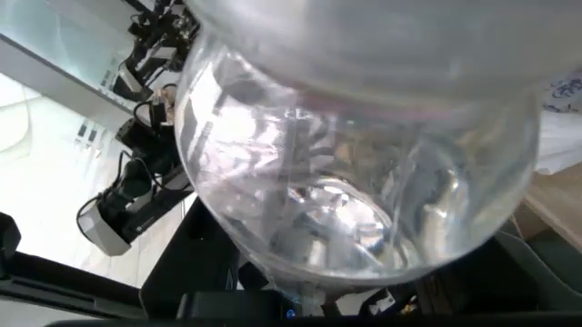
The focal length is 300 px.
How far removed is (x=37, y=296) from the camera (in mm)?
300

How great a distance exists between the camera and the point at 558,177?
1.367 ft

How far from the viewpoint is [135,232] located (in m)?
0.680

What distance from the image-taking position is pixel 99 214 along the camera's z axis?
656mm

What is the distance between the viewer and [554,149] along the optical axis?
38.8cm

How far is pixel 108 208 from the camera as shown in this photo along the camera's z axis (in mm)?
661

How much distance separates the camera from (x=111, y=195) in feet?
2.155

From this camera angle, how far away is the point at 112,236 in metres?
0.673

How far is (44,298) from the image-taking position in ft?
0.999
